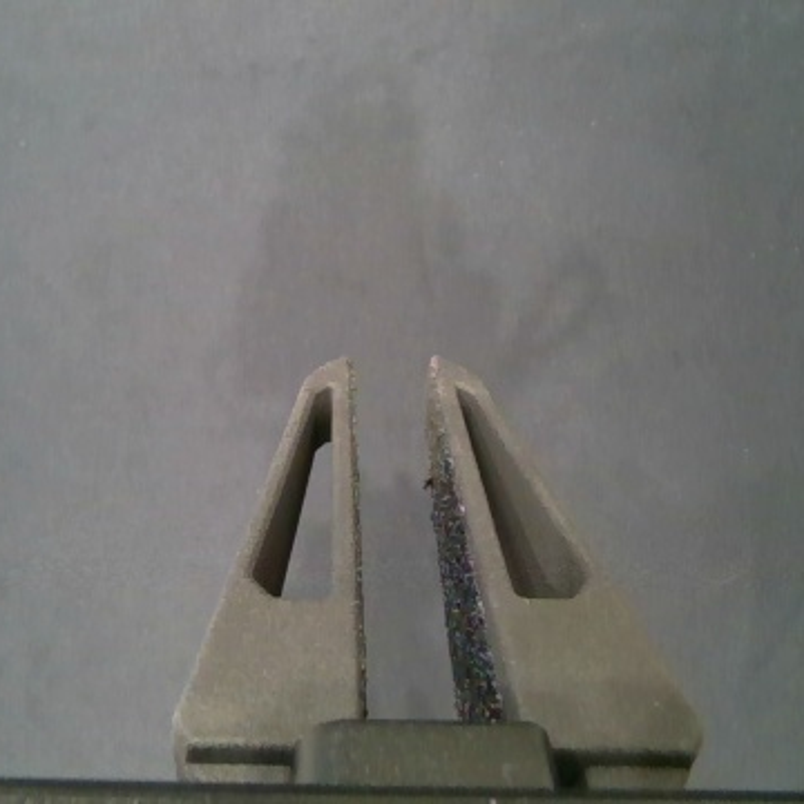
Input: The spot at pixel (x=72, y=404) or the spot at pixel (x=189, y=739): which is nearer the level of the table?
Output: spot at pixel (x=72, y=404)
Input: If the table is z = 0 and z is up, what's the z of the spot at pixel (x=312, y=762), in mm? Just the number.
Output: 240
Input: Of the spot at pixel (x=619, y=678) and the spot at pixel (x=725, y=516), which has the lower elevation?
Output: spot at pixel (x=725, y=516)
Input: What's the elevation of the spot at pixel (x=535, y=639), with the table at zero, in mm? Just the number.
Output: 229
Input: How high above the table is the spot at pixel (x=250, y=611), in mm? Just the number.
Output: 229
